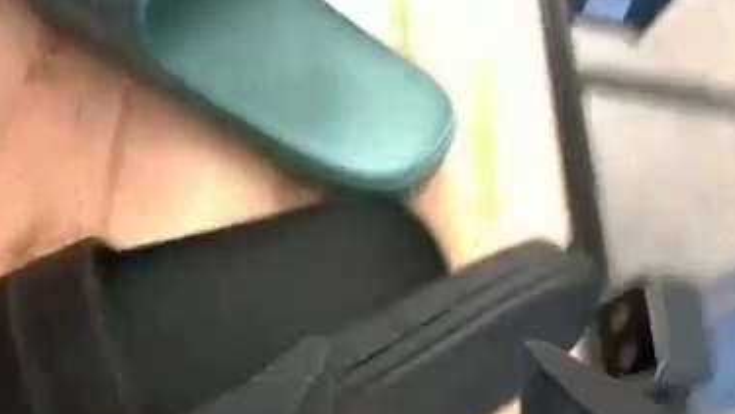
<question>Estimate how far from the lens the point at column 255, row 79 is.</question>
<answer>0.305 m.</answer>
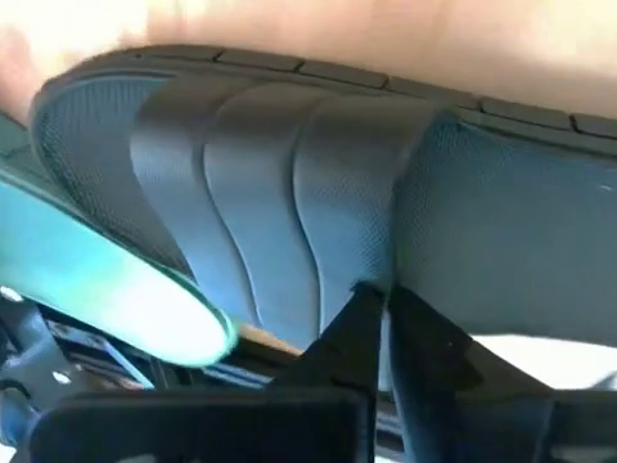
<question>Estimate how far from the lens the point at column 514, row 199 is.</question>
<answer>0.106 m.</answer>
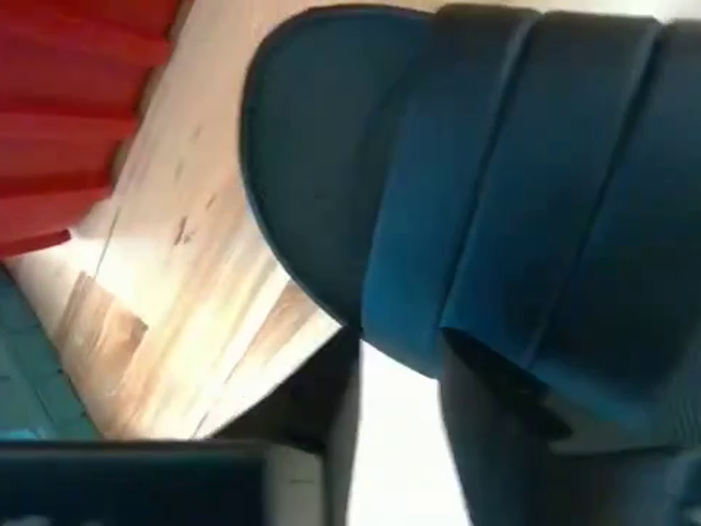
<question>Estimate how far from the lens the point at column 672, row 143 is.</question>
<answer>0.077 m.</answer>
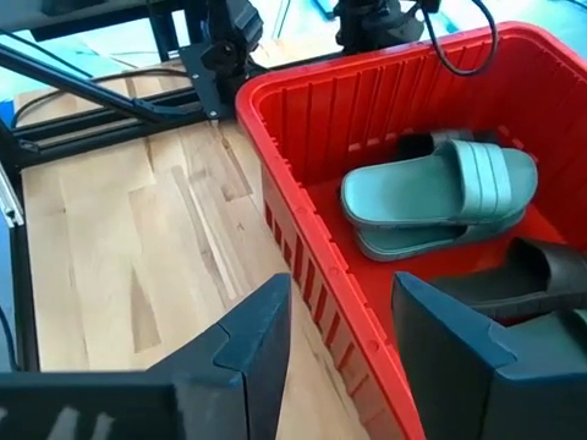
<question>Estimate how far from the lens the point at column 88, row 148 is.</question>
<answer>0.680 m.</answer>
